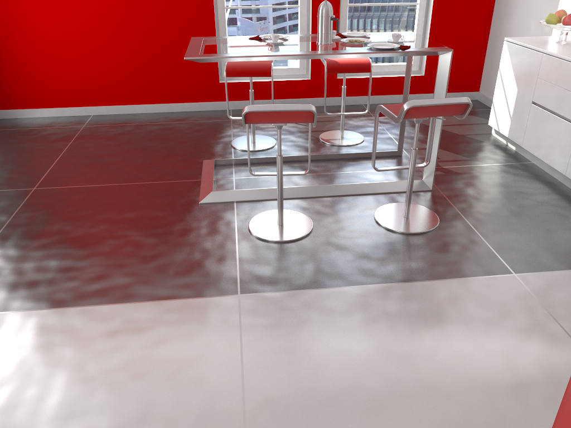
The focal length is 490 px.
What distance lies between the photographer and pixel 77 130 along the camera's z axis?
494 centimetres

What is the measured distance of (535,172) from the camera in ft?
12.8

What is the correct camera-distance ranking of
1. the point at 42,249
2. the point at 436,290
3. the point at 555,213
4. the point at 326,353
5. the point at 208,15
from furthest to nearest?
the point at 208,15 → the point at 555,213 → the point at 42,249 → the point at 436,290 → the point at 326,353

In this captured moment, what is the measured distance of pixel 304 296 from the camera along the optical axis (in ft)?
8.35

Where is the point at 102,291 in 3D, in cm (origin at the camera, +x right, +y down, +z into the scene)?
(-96, 41, 259)

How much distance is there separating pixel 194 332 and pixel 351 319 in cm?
74

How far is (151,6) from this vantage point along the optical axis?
4.96 meters

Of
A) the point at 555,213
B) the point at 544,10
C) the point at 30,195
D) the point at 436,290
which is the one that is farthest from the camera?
the point at 544,10

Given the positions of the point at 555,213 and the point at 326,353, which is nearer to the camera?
the point at 326,353

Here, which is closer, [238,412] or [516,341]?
[238,412]

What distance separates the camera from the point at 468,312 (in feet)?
7.94

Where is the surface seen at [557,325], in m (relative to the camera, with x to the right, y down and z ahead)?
(1.28, 0.53, 2.33)

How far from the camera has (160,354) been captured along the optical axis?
2.19 m

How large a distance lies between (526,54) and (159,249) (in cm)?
327

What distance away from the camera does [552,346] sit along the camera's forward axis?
2.21 m

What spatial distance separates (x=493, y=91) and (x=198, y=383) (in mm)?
4773

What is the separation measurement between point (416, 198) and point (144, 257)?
190cm

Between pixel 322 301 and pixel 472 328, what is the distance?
718 millimetres

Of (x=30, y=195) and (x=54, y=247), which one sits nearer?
(x=54, y=247)

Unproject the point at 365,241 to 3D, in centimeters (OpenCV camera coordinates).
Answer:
(49, 17, 301)

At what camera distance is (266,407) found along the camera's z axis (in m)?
1.93

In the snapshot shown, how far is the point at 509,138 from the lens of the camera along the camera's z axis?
433 centimetres

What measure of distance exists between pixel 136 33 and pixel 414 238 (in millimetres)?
3663
